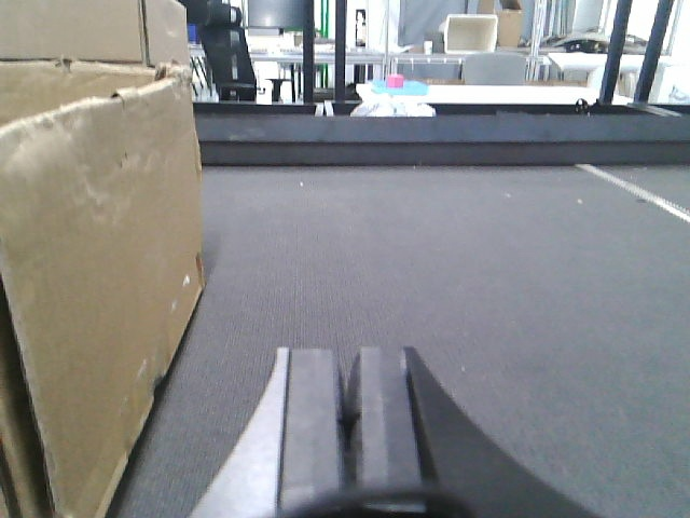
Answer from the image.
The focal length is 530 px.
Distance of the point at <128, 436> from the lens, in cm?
29.9

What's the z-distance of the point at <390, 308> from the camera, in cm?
47.0

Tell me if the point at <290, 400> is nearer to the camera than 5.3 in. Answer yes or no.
Yes.

